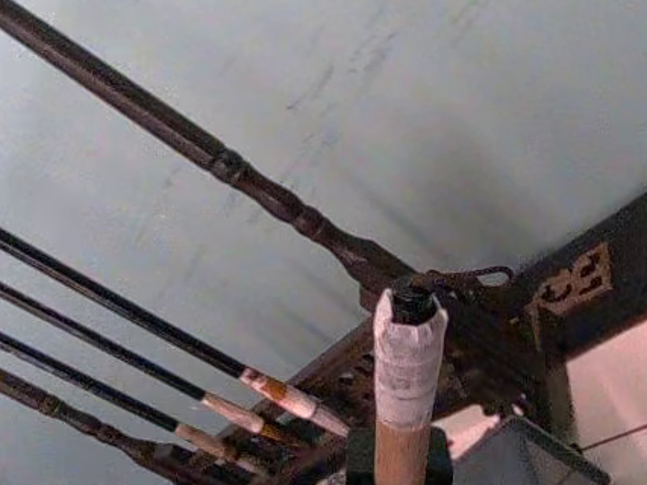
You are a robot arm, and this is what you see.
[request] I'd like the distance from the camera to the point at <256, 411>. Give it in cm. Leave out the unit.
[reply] 35.2
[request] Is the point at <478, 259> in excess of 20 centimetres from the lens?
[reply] Yep.
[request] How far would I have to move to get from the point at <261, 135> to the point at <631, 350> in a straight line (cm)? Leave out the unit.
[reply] 23.9
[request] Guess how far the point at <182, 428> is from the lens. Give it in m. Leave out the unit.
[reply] 0.365
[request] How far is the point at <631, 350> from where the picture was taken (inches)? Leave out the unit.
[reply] 10.7
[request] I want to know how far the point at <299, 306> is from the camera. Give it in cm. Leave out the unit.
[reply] 47.8
